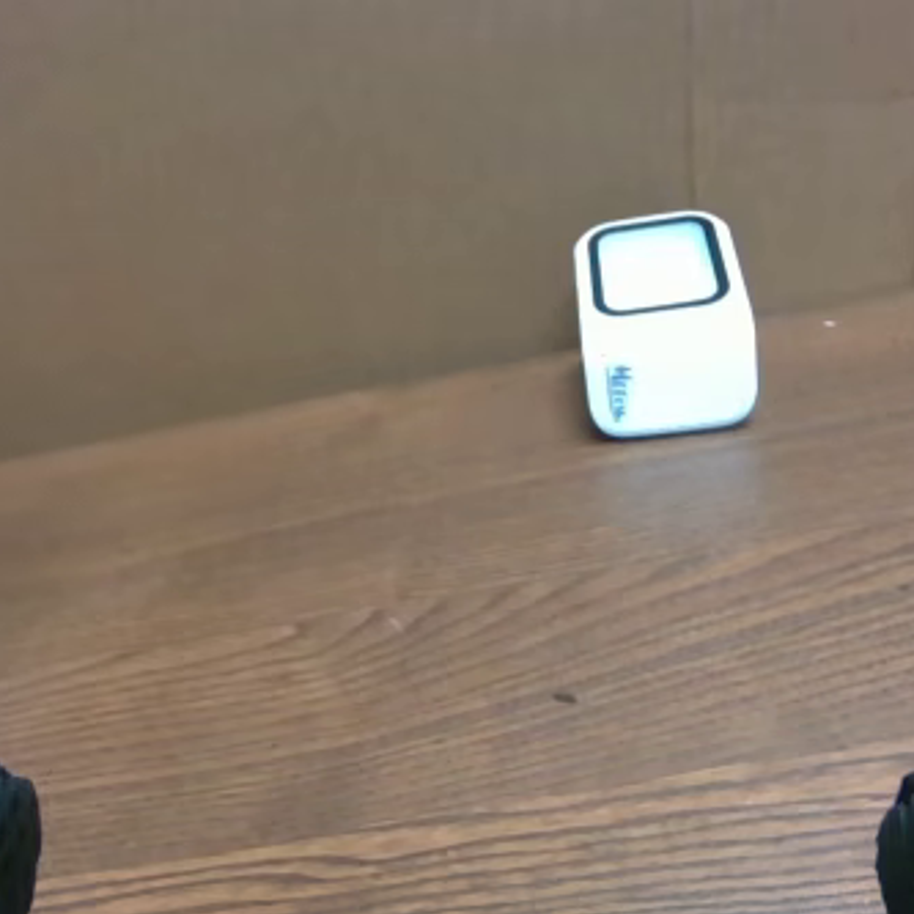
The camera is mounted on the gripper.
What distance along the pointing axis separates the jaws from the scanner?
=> 39.2 cm
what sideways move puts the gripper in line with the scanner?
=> 11.5 cm to the right
